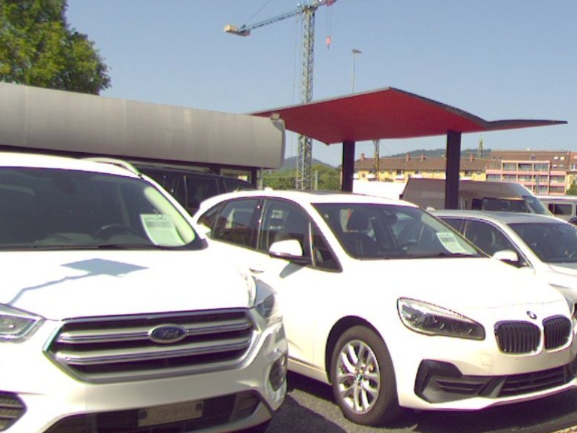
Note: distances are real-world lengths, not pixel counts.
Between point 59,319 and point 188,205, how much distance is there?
189 cm

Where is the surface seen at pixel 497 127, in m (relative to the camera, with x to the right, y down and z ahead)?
(6.75, -2.78, 23.42)

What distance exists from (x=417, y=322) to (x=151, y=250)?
165cm

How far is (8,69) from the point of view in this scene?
43.9 meters

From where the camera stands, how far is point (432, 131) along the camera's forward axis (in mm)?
21811

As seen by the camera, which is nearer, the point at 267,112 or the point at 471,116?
the point at 471,116

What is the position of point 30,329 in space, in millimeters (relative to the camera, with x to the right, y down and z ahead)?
(-1061, 457, 3337)

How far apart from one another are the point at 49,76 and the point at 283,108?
25.1m

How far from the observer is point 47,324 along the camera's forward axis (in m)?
3.28

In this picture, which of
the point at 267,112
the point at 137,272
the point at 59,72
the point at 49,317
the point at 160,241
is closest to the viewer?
the point at 49,317

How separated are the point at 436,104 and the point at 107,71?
3508 centimetres

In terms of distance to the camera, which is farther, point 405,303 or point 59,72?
point 59,72

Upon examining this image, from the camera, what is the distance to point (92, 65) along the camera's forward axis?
153ft

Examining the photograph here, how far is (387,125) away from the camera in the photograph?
22.4m

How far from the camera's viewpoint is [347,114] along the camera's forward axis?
72.8 ft

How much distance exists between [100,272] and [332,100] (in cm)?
1734

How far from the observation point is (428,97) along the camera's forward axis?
18.9m

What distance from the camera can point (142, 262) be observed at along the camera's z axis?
12.8ft

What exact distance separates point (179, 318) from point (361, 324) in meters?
1.72

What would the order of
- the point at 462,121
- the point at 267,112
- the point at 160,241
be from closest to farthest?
the point at 160,241, the point at 462,121, the point at 267,112

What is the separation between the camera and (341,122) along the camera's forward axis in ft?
76.5

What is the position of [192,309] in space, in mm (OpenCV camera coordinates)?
(-423, 411, 3525)

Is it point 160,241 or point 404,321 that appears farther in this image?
point 404,321
